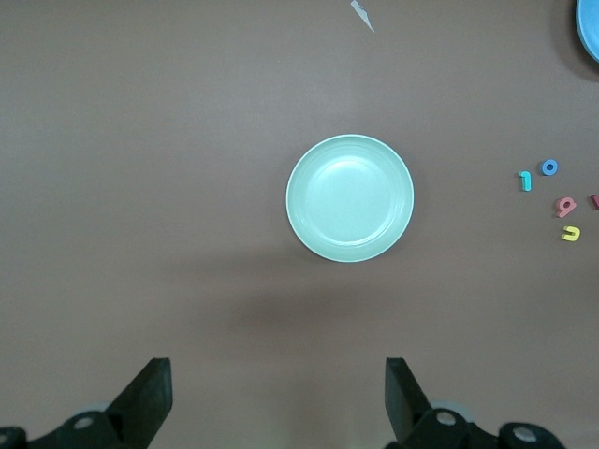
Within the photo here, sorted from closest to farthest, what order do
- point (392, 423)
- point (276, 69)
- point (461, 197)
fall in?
1. point (392, 423)
2. point (276, 69)
3. point (461, 197)

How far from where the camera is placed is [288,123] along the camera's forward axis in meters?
0.563

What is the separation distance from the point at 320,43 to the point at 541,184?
16.60 inches

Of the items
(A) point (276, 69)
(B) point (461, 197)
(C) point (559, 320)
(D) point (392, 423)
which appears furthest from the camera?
(C) point (559, 320)

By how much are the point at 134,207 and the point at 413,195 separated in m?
0.439

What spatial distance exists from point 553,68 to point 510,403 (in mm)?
573

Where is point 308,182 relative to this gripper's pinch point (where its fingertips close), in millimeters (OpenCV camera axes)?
(20, -134, 404)

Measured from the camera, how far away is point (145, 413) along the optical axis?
12.6 centimetres

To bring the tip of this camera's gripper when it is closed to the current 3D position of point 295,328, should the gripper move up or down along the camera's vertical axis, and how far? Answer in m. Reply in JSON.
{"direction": "down", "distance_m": 0.108}

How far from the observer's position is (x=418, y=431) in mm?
100

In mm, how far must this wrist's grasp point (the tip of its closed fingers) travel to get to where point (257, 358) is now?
490

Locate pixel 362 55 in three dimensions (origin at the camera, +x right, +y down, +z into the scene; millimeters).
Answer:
(92, -264, 550)

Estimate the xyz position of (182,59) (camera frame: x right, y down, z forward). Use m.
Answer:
(-0.180, -0.255, 0.543)

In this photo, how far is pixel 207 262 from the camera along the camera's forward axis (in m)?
0.593

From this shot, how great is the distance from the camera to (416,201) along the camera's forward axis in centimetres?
58.8

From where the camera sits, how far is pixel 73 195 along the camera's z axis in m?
0.570

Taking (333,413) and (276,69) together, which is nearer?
(276,69)

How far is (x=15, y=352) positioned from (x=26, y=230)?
0.213 m

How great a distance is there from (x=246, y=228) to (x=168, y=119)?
207 mm

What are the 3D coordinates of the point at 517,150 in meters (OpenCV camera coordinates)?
(0.345, -0.126, 0.579)

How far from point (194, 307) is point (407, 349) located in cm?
37.2

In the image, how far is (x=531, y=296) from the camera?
2.030 feet

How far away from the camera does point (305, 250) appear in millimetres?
595

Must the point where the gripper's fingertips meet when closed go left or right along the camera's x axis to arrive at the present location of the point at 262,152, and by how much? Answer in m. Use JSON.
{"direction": "left", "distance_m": 0.052}

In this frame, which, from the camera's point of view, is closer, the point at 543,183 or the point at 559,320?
the point at 543,183

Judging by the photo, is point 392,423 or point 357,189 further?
point 357,189

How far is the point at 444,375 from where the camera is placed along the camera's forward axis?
2.088 feet
